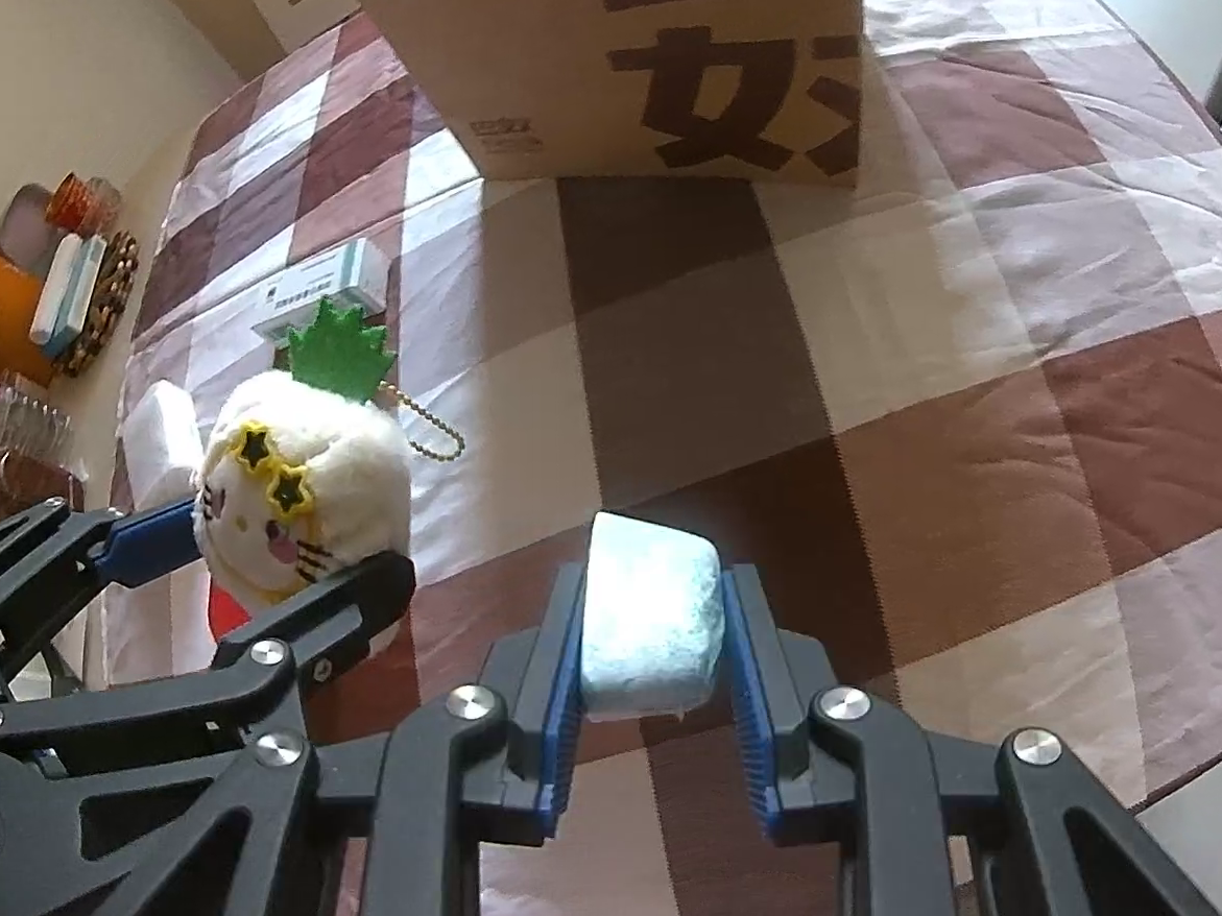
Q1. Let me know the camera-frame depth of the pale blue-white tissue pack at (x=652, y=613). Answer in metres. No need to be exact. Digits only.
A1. 0.10

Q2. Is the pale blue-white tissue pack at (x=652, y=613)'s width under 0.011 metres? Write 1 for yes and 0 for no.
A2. 0

